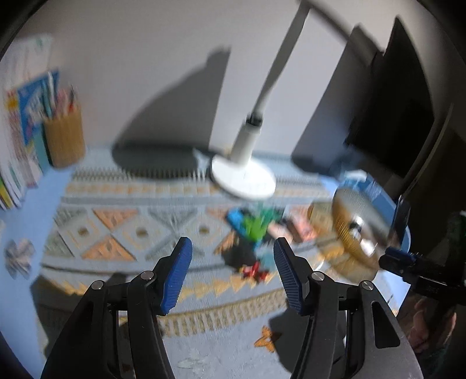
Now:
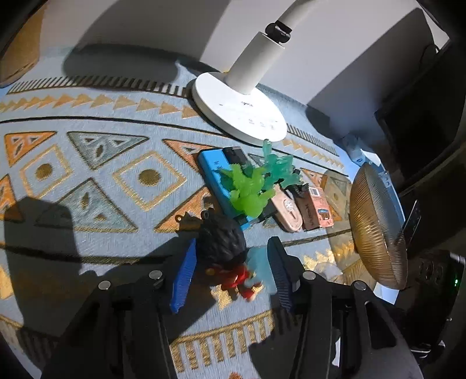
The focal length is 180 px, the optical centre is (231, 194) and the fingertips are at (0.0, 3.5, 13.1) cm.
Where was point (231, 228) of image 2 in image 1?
[248, 249]
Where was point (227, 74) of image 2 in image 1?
[230, 153]
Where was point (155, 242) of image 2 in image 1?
[214, 259]
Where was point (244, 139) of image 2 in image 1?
[249, 198]
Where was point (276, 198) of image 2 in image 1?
[272, 228]
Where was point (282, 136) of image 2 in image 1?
[273, 190]
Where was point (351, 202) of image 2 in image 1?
[334, 218]
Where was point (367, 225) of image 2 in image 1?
[349, 231]
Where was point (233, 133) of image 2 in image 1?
[242, 196]
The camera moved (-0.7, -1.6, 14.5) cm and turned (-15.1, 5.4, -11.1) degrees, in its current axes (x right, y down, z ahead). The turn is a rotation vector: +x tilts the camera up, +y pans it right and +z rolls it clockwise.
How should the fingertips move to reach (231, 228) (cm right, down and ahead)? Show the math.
Same point in image 1: (248, 249)
Lens distortion: too large to triangulate
Depth by eye ≈ 11.4 cm
Right of the camera = (x − centre x) × depth ÷ focal length = (231 − 231) × 11.4 ÷ 180 = 0.0 cm
Down from the camera = (y − centre y) × depth ÷ focal length = (228 − 194) × 11.4 ÷ 180 = 2.2 cm
From the fingertips = (right, down, depth) − fingertips = (0.0, 2.2, 11.4) − (0.0, 3.5, 13.1) = (0.0, -1.3, -1.7) cm
Between the fingers? maybe
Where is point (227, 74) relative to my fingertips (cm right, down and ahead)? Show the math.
Same point in image 1: (230, 153)
Lens distortion: too large to triangulate
Depth by eye ≈ 23.1 cm
Right of the camera ≈ -0.5 cm
Down from the camera ≈ -18.4 cm
From the fingertips = (right, down, depth) − fingertips = (-0.5, -18.4, 23.1) − (0.0, 3.5, 13.1) = (-0.5, -21.9, 10.0) cm
Between the fingers? no
